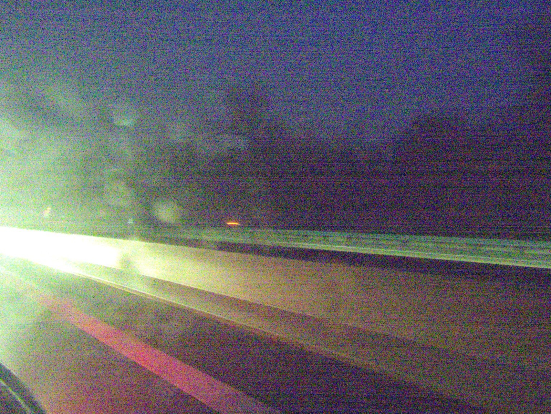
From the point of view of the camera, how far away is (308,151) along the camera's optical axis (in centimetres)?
3696

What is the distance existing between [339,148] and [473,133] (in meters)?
15.3

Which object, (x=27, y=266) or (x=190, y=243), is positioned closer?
(x=190, y=243)

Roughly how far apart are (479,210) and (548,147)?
695 cm

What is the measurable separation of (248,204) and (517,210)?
26863mm

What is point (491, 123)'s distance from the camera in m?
28.0

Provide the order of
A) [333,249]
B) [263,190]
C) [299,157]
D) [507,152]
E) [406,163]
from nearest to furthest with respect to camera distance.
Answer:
1. [333,249]
2. [507,152]
3. [299,157]
4. [263,190]
5. [406,163]

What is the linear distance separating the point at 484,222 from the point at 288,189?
1906 centimetres

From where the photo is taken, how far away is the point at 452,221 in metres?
33.5

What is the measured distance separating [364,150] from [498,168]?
12.7 m

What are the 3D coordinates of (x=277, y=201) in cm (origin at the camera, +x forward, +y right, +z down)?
(4351, 32, -68)

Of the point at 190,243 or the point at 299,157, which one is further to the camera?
the point at 299,157

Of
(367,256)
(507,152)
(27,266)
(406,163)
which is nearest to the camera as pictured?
(367,256)

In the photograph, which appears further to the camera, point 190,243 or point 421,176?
point 421,176

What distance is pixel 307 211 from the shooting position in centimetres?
3791

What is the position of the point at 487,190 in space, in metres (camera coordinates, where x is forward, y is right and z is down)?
(25.32, 15.78, -1.20)

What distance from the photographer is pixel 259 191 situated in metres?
48.8

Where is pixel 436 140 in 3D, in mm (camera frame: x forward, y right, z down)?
(27675, 13086, -5250)

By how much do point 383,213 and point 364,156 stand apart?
696 cm

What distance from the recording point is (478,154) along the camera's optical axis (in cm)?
2440

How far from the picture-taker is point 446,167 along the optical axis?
24.4 metres

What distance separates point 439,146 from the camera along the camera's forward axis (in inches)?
1087

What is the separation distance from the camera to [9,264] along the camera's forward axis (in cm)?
1021
